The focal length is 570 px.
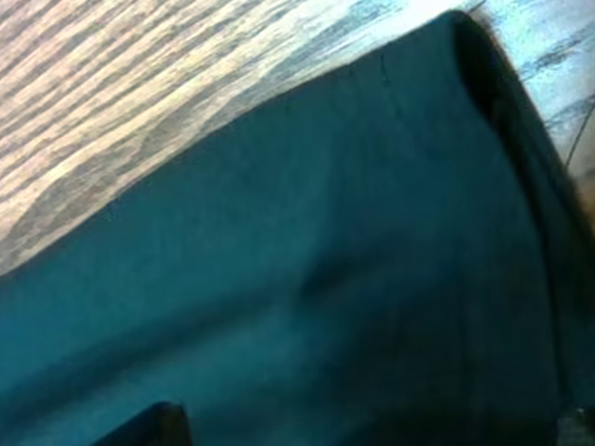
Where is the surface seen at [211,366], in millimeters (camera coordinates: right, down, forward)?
(-23, 39, 161)

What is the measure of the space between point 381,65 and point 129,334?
0.356 feet

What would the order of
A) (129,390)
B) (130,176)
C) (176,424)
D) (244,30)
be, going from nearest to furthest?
(176,424) → (244,30) → (130,176) → (129,390)

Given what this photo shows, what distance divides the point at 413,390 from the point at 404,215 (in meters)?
0.044

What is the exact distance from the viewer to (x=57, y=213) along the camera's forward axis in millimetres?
171

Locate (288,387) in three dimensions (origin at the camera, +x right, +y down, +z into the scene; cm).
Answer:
(-0.2, 4.3, 15.0)

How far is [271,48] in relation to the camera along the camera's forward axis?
0.123m

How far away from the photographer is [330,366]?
141mm

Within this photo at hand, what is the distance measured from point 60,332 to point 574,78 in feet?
0.530

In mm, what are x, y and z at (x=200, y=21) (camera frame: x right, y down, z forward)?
(-21, -44, 128)

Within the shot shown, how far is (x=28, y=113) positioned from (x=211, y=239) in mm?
62

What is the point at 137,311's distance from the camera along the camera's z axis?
0.545ft

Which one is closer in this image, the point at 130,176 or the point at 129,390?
the point at 130,176

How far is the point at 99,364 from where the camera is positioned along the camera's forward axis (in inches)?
7.19

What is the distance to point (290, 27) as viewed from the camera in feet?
0.392

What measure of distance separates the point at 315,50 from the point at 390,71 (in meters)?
0.017

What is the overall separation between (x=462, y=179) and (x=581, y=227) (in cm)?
2.5

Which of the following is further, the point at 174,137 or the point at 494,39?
the point at 174,137

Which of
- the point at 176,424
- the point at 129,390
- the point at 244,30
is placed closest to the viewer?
the point at 176,424

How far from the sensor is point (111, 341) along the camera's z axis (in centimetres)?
17.6

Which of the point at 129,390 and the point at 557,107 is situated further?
the point at 129,390

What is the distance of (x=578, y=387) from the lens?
11.5 centimetres

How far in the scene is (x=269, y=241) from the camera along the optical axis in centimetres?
13.7
